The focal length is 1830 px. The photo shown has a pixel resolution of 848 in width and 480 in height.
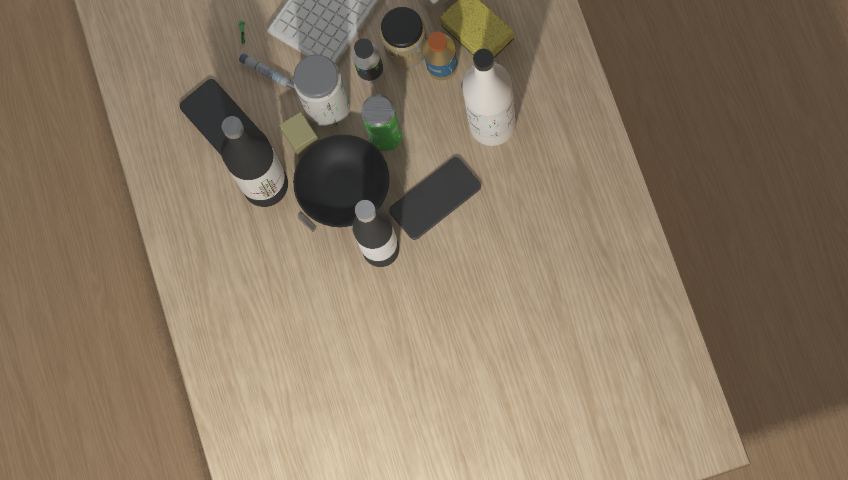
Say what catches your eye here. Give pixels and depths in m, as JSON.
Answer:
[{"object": "bottle", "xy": [367, 61], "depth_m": 2.933}, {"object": "sponge", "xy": [476, 27], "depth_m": 2.992}]

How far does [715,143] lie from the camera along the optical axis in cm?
356.9

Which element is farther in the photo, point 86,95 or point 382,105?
point 86,95

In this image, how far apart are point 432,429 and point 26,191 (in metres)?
1.202

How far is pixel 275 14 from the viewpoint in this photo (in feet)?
10.051

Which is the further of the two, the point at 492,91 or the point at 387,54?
the point at 387,54

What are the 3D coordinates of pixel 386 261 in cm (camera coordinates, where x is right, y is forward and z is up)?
(-6.0, 290.9, -3.4)

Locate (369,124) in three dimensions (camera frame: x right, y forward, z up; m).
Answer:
(-0.085, 2.861, 0.181)

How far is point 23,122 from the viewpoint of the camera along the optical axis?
369.7 cm

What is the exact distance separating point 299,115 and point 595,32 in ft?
2.970

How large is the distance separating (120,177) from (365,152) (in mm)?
855

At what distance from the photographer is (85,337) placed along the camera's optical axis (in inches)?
140.53

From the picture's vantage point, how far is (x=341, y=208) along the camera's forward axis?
9.716 feet

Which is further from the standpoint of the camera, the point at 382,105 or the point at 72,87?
the point at 72,87

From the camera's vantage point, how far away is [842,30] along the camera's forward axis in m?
3.608

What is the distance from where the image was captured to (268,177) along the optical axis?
2.856 meters

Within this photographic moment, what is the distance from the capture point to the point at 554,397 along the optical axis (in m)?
2.858

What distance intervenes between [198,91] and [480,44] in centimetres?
47.3
